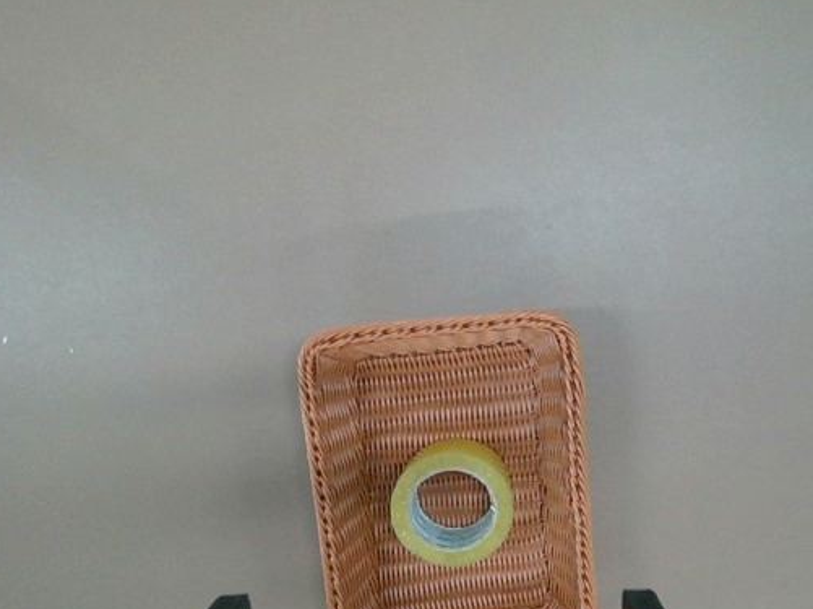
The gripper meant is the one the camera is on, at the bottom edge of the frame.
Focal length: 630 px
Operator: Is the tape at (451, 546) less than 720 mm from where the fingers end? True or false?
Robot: true
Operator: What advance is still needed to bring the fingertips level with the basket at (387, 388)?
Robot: approx. 440 mm
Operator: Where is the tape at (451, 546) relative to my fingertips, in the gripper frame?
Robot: 11 mm left, 148 mm down, 407 mm forward
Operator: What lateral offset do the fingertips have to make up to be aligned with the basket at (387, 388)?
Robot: 73 mm left
